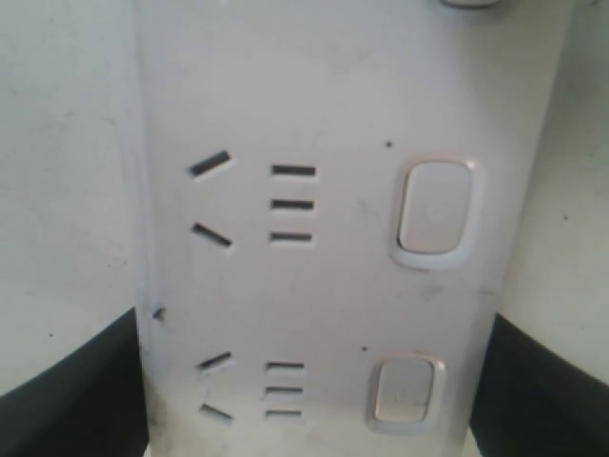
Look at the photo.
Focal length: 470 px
What's the camera's distance to the point at x=410, y=261? No need to be exact. About 7cm
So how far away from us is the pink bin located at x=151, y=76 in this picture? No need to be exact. Not found
Straight-line distance, the point at x=254, y=222 to the point at x=351, y=106? No need to be exact. About 2cm
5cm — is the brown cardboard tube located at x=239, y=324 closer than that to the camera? No brown cardboard tube in view
From where this photo was taken, how far away is the strip located at x=324, y=276? No need to be exact. About 7cm
